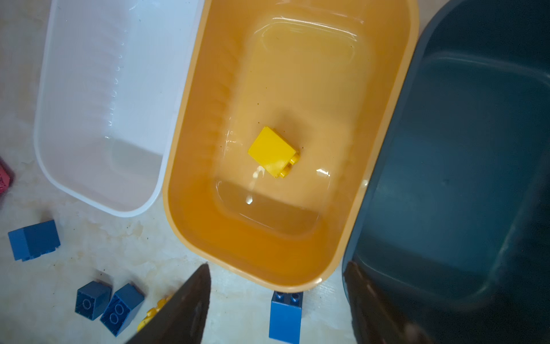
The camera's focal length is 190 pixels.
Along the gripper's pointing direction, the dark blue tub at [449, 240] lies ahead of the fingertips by 0.072 m.
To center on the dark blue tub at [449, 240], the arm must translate right.
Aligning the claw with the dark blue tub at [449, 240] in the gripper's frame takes 0.169 m right and 0.058 m down.
